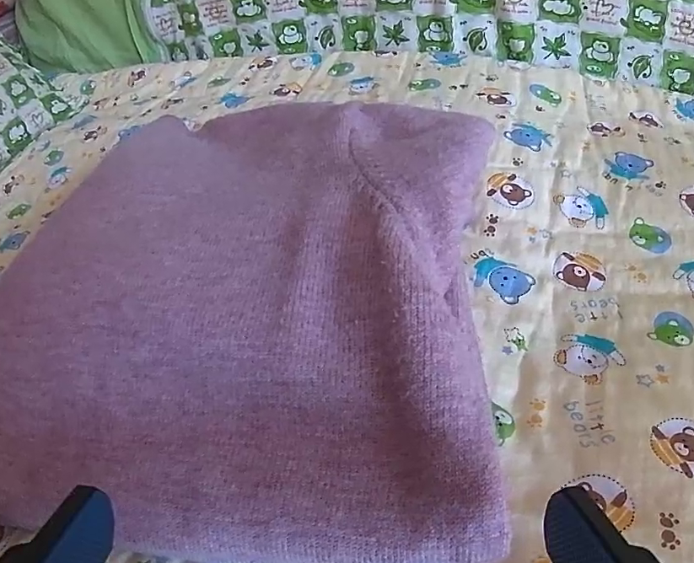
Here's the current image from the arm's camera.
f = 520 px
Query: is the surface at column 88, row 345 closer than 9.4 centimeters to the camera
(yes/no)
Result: no
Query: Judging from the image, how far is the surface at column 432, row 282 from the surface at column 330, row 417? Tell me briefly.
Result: About 5.5 centimeters apart.
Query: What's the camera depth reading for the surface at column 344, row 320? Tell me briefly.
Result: Around 17.4 centimeters.
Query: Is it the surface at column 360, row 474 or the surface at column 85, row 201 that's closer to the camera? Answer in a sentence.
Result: The surface at column 360, row 474 sits closer.
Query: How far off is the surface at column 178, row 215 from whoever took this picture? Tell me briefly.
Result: Somewhere near 23.5 centimeters.
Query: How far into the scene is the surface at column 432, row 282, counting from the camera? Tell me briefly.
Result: Looks like 17.0 centimeters.
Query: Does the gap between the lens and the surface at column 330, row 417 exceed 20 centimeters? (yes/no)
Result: no
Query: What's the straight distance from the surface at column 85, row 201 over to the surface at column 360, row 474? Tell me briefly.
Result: 20.4 centimeters or so.
